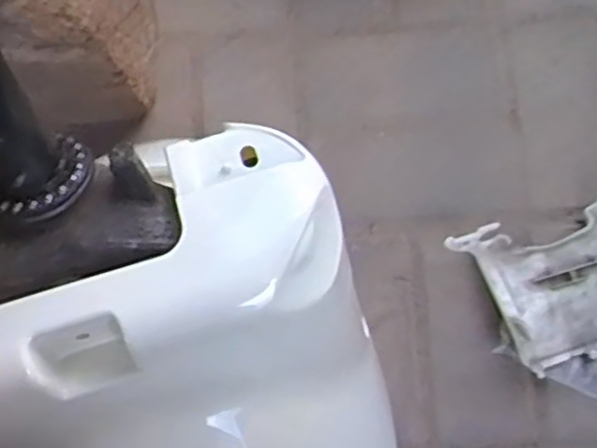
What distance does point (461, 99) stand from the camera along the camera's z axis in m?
0.658

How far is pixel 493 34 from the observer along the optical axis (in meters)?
0.672

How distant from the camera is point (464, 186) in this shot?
0.639 metres

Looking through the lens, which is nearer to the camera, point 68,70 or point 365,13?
point 68,70

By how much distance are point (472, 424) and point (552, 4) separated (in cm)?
40.3

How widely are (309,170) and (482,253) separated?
378 millimetres

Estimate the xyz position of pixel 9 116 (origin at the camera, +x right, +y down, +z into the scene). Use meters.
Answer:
(-0.098, -0.037, 0.241)

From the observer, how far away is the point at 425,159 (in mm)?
646

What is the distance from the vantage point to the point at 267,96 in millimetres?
669

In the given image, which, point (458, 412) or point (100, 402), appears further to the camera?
point (458, 412)

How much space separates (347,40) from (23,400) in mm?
492

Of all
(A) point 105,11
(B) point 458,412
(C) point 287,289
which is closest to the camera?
(C) point 287,289

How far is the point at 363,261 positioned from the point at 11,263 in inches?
16.14

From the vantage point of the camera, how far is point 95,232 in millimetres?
269

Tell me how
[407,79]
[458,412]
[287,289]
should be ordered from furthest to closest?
[407,79] → [458,412] → [287,289]

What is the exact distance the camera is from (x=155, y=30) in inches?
26.23

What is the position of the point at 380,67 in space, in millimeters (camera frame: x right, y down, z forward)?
(78, -149, 666)

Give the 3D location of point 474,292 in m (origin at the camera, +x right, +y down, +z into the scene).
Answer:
(0.154, 0.060, 0.609)

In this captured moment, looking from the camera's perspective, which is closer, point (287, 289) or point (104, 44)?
point (287, 289)

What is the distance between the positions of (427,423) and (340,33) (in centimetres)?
37.1

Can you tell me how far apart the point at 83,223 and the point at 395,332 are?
1.300ft

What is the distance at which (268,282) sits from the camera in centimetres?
26.4

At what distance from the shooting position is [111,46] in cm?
53.2
